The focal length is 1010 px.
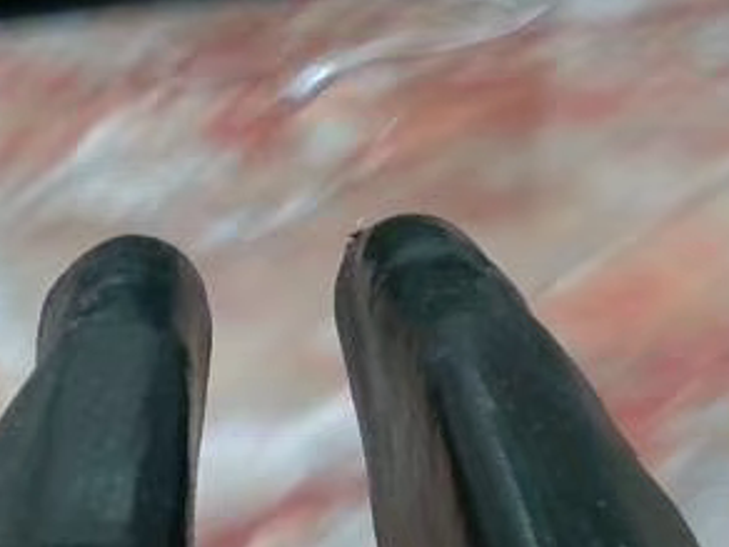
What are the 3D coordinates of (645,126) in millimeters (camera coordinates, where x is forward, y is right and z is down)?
(515, 134, -71)

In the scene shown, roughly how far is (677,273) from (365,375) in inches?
12.74

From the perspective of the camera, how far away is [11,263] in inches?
16.93

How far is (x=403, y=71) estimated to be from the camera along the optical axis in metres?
0.605

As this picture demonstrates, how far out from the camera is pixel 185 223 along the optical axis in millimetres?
454

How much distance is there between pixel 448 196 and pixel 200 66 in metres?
0.251

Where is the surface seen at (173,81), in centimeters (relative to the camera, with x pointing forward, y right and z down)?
(62.2, -11.9, -11.9)

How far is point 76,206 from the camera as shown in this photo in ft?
1.560

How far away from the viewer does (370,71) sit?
609mm

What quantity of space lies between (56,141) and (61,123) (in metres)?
0.027

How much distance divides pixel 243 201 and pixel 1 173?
0.467 ft

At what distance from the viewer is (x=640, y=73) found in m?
0.580

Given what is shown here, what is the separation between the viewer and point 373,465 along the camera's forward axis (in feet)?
0.299

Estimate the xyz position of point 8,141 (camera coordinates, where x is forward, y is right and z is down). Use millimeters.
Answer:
(554, -201, -75)

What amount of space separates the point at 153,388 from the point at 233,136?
0.477m

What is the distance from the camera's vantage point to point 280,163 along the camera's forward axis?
1.654ft

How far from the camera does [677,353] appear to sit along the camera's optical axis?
0.351 metres
